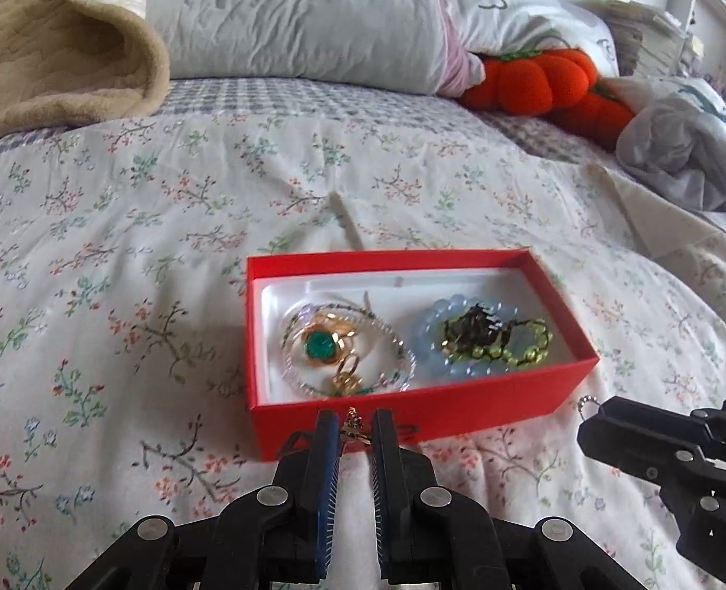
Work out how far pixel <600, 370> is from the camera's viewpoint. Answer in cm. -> 24.5
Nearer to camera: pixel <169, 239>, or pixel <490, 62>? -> pixel <169, 239>
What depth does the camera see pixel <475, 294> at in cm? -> 22.8
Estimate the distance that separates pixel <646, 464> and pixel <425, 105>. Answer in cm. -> 67.4
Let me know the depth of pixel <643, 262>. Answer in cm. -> 38.6
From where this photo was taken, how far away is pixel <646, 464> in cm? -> 10.2
